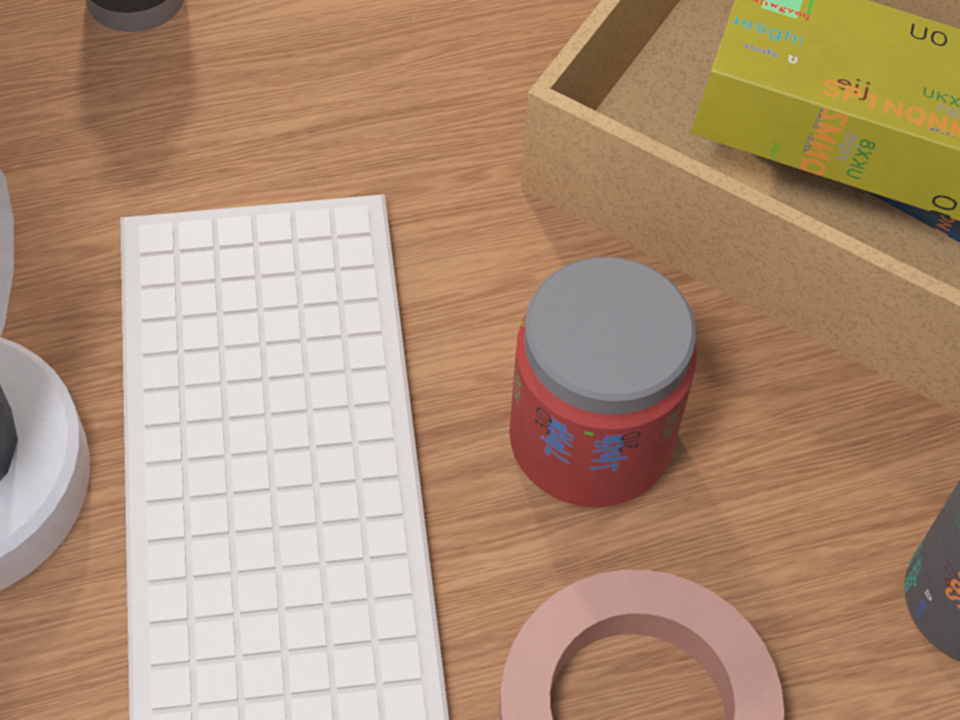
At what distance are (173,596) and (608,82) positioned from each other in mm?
351

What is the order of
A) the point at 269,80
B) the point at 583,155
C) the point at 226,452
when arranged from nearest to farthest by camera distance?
the point at 226,452 < the point at 583,155 < the point at 269,80

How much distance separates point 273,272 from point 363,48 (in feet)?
0.53

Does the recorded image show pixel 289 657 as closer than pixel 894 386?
Yes

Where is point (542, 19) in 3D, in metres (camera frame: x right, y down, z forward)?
(0.034, -0.186, 0.884)

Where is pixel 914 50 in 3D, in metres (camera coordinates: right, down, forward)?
(0.205, -0.146, 0.763)

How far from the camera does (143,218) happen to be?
2.597 feet

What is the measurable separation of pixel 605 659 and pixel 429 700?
0.08m

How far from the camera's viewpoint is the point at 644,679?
69.1cm

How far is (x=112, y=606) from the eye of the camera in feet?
2.30

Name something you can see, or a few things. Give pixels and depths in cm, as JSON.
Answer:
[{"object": "jar", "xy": [601, 381], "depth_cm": 65.1}]

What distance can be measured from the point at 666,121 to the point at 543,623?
297 millimetres

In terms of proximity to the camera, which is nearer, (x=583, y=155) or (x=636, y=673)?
(x=636, y=673)

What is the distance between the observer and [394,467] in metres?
0.72

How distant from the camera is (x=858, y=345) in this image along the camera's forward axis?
30.14 inches

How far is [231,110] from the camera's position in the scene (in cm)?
84.6

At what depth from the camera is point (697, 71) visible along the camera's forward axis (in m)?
0.86

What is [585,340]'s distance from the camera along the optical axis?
2.170 ft
